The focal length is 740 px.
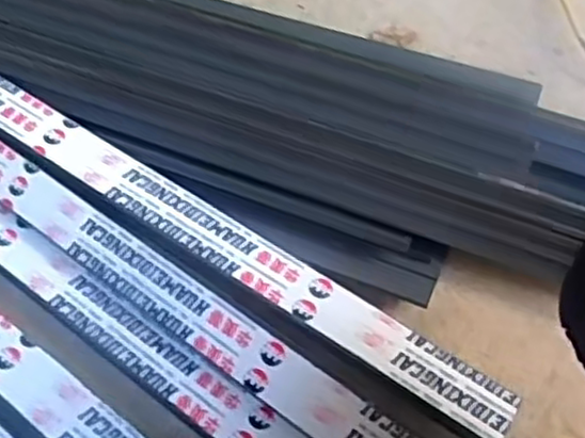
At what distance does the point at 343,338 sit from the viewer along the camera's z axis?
2.353 feet

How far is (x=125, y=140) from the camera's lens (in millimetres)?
879

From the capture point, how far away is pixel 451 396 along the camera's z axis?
69.2 centimetres

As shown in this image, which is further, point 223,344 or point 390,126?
point 390,126

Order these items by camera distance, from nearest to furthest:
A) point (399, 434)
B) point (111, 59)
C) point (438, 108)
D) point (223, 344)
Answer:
1. point (399, 434)
2. point (223, 344)
3. point (438, 108)
4. point (111, 59)

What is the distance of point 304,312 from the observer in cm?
73.0

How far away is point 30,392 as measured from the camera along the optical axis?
2.345 feet

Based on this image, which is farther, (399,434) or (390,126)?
(390,126)

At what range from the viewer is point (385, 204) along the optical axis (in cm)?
78.7

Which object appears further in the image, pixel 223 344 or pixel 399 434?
pixel 223 344

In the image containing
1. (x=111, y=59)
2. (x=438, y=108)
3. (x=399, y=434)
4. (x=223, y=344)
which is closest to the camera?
(x=399, y=434)

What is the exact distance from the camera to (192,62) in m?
0.852

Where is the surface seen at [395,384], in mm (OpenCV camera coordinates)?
(98, 155, 700)

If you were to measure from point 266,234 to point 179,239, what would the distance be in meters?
0.092

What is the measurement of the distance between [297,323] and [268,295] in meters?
0.041

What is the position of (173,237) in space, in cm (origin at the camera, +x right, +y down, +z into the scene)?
(-12.2, 1.8, 77.2)

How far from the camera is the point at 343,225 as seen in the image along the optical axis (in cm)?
79.8

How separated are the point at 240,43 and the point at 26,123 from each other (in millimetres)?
260

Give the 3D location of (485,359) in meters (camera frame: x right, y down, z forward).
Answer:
(0.198, 0.144, 0.756)

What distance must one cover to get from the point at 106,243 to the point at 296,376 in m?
0.246

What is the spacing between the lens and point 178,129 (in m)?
0.854

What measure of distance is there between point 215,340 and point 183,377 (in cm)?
4.9
